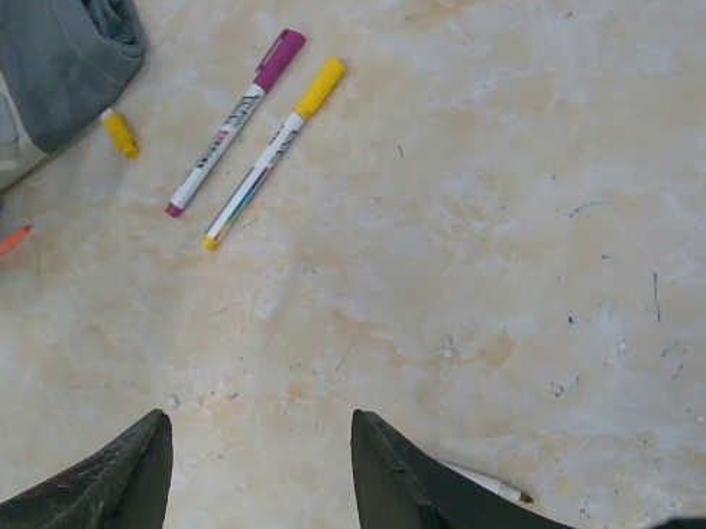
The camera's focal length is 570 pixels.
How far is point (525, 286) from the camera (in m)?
0.293
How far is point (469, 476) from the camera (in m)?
0.286
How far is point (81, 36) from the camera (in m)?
0.380
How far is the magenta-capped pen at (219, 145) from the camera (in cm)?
35.9
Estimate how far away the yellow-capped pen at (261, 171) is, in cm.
34.3
